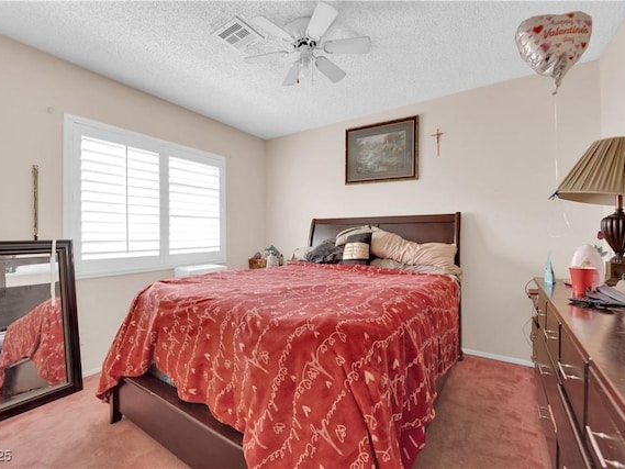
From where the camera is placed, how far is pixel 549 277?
5.99ft

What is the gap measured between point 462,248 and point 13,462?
3620mm

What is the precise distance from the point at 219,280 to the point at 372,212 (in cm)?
212

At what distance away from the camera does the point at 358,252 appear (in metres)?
2.99

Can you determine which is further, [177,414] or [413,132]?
[413,132]

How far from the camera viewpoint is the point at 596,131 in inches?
103

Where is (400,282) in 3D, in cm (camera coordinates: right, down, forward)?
(60, 33, 213)

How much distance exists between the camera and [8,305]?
2.03 m

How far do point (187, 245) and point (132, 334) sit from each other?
1.79m

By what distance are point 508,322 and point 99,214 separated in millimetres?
3886

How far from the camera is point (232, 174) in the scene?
4.09 m

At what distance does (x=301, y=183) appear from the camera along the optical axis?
4.30m

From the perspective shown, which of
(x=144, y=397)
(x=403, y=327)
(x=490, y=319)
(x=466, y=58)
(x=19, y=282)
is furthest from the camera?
(x=490, y=319)

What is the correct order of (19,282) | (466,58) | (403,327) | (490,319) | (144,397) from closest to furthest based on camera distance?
(403,327)
(144,397)
(19,282)
(466,58)
(490,319)

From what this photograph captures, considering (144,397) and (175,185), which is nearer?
(144,397)

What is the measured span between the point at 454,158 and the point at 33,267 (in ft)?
12.4

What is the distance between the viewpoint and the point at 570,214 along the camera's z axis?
271 centimetres

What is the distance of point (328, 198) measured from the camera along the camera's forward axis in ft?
13.2

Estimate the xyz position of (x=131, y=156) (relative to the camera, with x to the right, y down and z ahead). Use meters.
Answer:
(-1.77, -0.76, 2.92)

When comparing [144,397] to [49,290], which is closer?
[144,397]

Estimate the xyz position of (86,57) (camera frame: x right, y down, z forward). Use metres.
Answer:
(-1.85, -1.44, 2.42)

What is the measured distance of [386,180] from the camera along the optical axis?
3.60 m

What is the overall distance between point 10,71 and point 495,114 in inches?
160
